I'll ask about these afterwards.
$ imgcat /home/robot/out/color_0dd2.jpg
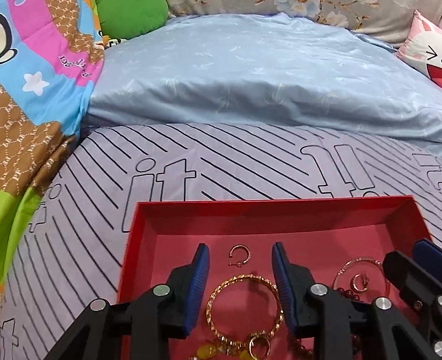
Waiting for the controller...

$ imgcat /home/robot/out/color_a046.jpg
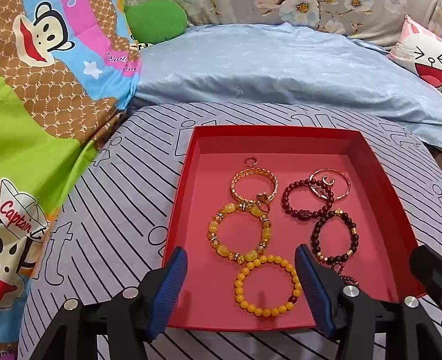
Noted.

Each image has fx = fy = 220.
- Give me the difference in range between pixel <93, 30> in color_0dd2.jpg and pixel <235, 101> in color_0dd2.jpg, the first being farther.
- The gap is 148 millimetres.
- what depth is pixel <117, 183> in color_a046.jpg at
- Pixel <117, 183> in color_a046.jpg sits about 300 millimetres away.
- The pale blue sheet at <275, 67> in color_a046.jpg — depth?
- I'd say 507 millimetres.
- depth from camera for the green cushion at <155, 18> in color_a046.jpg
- It's roughly 821 millimetres from the lens.
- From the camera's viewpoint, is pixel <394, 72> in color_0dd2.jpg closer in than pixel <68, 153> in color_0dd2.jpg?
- No.
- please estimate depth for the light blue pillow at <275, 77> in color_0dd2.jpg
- That's 339 millimetres.
